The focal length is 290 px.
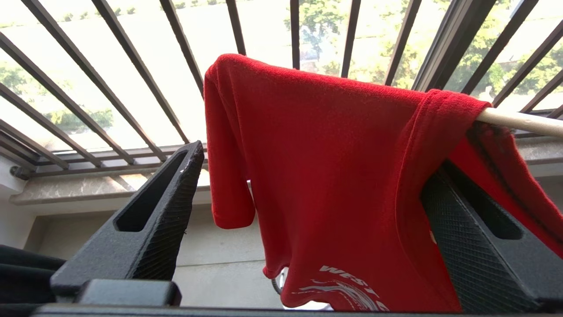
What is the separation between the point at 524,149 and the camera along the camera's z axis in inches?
42.05

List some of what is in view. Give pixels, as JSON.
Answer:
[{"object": "draped garment", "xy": [329, 175]}]
